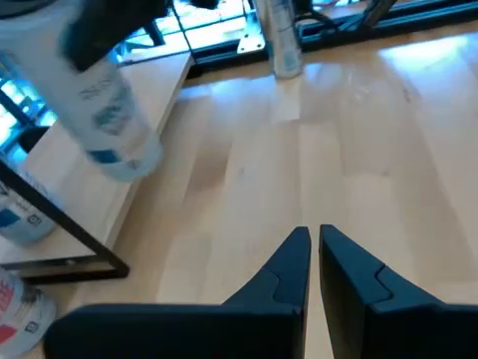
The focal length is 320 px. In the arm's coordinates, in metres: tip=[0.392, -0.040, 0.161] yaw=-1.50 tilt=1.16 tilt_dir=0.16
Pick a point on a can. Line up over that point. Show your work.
Can: pixel (7, 312)
Going straight down, the gripper lands: below the picture
Error right in the picture ≈ -0.261 m
Error up in the picture ≈ 0.047 m
Picture right, in the arm's axes = (cos(yaw), sin(yaw)) = (cos(-1.50), sin(-1.50)) = (0.071, -0.997)
Picture up, in the arm's axes = (-sin(yaw), cos(yaw)) = (0.997, 0.071)
Move = error right * picture right + error up * picture up = -0.261 * (0.071, -0.997) + 0.047 * (0.997, 0.071) = (0.028, 0.264) m
New position = tip + move = (0.392, -0.040) + (0.028, 0.264) = (0.420, 0.224) m
Length of the move = sqrt(0.028^2 + 0.264^2) = 0.265 m
Lined up to begin with (within 0.02 m)? 0.265 >= 0.02, so no
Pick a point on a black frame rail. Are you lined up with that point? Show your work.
Black frame rail: pixel (104, 255)
Going straight down, the gripper lands: below the picture
Error right in the picture ≈ -0.200 m
Error up in the picture ≈ 0.097 m
Picture right, in the arm's axes = (cos(yaw), sin(yaw)) = (cos(-1.50), sin(-1.50)) = (0.071, -0.997)
Picture up, in the arm's axes = (-sin(yaw), cos(yaw)) = (0.997, 0.071)
Move = error right * picture right + error up * picture up = -0.200 * (0.071, -0.997) + 0.097 * (0.997, 0.071) = (0.083, 0.206) m
New position = tip + move = (0.392, -0.040) + (0.083, 0.206) = (0.475, 0.166) m
Length of the move = sqrt(0.083^2 + 0.206^2) = 0.222 m
Lined up (within 0.02 m)? 0.222 >= 0.02, so no
